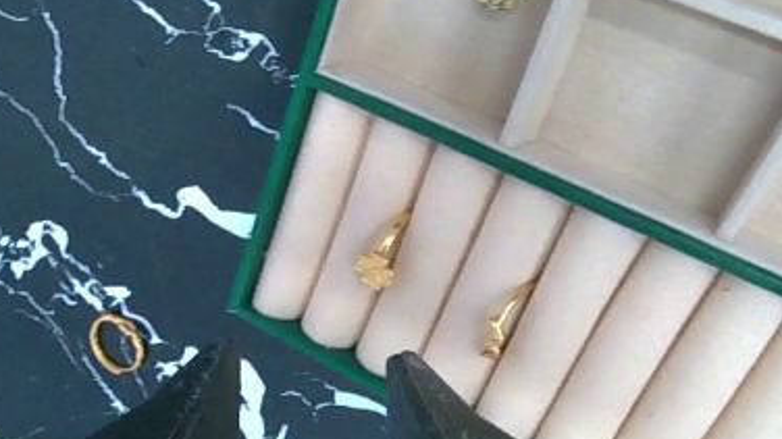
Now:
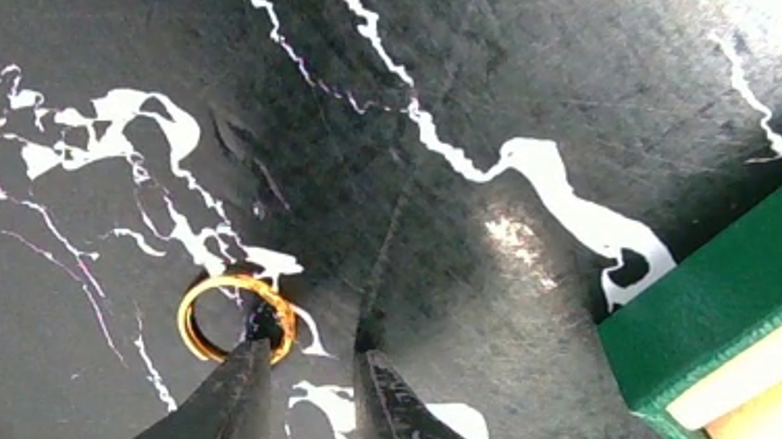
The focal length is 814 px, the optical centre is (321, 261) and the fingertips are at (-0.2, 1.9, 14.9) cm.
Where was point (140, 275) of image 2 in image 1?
[71, 318]
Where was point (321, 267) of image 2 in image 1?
[137, 288]
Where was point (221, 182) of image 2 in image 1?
[82, 255]
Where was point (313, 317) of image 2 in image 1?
[147, 320]
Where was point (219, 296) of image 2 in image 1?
[107, 328]
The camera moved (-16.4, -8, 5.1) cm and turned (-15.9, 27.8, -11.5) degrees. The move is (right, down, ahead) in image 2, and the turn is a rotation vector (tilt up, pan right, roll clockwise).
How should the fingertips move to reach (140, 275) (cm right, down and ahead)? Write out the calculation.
Same point in image 1: (71, 318)
Lens distortion: small
With the camera's turn undone = (71, 318) rotated by (15.9, -27.8, 11.5) degrees = (-492, -59)
Shift in x = -492 - 140 = -632 px
Pixels from centre = -492 - 321 = -813 px
Depth = (focal length * move right - pixels from centre * move ahead) / shift = (814 * (-16.4) - (-813) * 5.1) / (-632) = (-13349.6 - (-4146.3)) / (-632) = -9203.3 / (-632) = 14.6 cm
Right of the camera = (x - centre x) * depth / focal length = (140 - 321) * 14.6 / 814 = -3.2 cm
Down from the camera = (y - centre y) * depth / focal length = (275 - 261) * 14.6 / 814 = 0.3 cm
From the fingertips = (right, down, depth) - fingertips = (-3.2, 0.3, 14.6) - (-0.2, 1.9, 14.9) = (-3.0, -1.6, -0.3) cm
Would closing now pinch that exact spot? maybe
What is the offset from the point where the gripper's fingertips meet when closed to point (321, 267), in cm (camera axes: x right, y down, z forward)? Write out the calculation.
Same point in image 1: (137, 288)
Lens distortion: small
With the camera's turn undone = (137, 288) rotated by (15.9, -27.8, 11.5) degrees = (-371, -72)
Shift in x = -371 - 321 = -692 px
Pixels from centre = -371 - 321 = -692 px
Depth = (focal length * move right - pixels from centre * move ahead) / shift = (814 * (-16.4) - (-692) * 5.1) / (-692) = (-13349.6 - (-3529.2)) / (-692) = -9820.4 / (-692) = 14.2 cm
Right of the camera = (x - centre x) * depth / focal length = (321 - 321) * 14.2 / 814 = 0.0 cm
Down from the camera = (y - centre y) * depth / focal length = (267 - 261) * 14.2 / 814 = 0.1 cm
From the fingertips = (right, down, depth) - fingertips = (0.0, 0.1, 14.2) - (-0.2, 1.9, 14.9) = (0.2, -1.8, -0.7) cm
Would closing now pinch that exact spot? no
